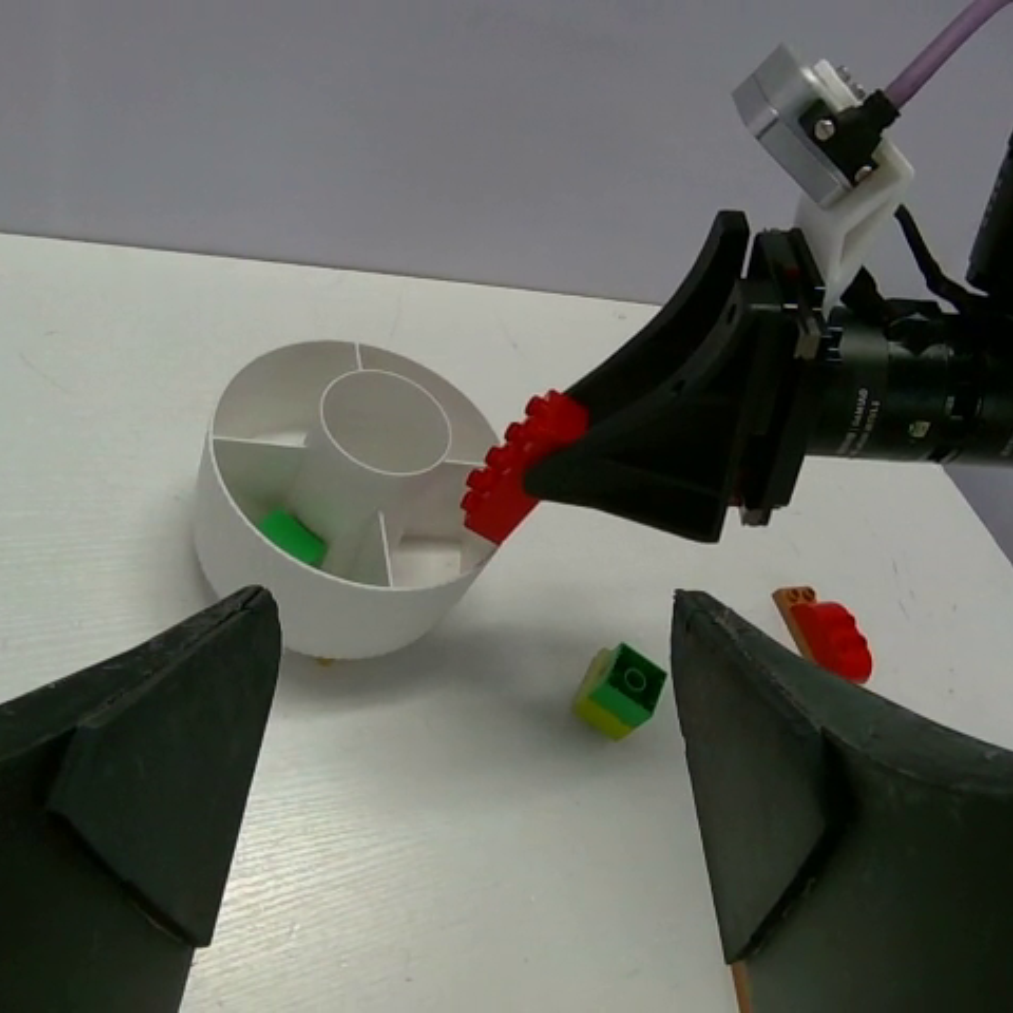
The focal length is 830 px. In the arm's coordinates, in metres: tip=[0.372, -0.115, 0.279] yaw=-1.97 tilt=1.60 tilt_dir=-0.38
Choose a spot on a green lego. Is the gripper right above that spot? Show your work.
Green lego: pixel (285, 526)
Going straight down, the gripper lands at: (221, 951)
Offset right in the picture ≈ -0.019 m (measured in the arm's xy plane; from this camera angle, the point appears right of the landing spot)
Offset up in the picture ≈ 0.167 m
Picture right, in the arm's axes = (cos(yaw), sin(yaw)) = (cos(-1.97), sin(-1.97)) = (-0.389, -0.921)
Picture up, in the arm's axes = (-sin(yaw), cos(yaw)) = (0.921, -0.389)
Move = offset right × picture right + offset up × picture up = -0.019 × (-0.389, -0.921) + 0.167 × (0.921, -0.389) = (0.161, -0.047) m
Target = tip + move = (0.372, -0.115) + (0.161, -0.047) = (0.533, -0.162) m
Distance to move = √(0.161² + (-0.047)²) = 0.168 m
Lined up (within 0.02 m)? 0.168 ≥ 0.02, so no
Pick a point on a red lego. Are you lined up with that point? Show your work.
Red lego: pixel (497, 505)
Going straight down, the gripper lands at: (221, 951)
Offset right in the picture ≈ 0.056 m
Offset up in the picture ≈ 0.145 m
Picture right, in the arm's axes = (cos(yaw), sin(yaw)) = (cos(-1.97), sin(-1.97)) = (-0.389, -0.921)
Picture up, in the arm's axes = (-sin(yaw), cos(yaw)) = (0.921, -0.389)
Move = offset right × picture right + offset up × picture up = 0.056 × (-0.389, -0.921) + 0.145 × (0.921, -0.389) = (0.112, -0.108) m
Target = tip + move = (0.372, -0.115) + (0.112, -0.108) = (0.484, -0.223) m
Distance to move = √(0.112² + (-0.108)²) = 0.156 m
Lined up (within 0.02 m)? 0.156 ≥ 0.02, so no
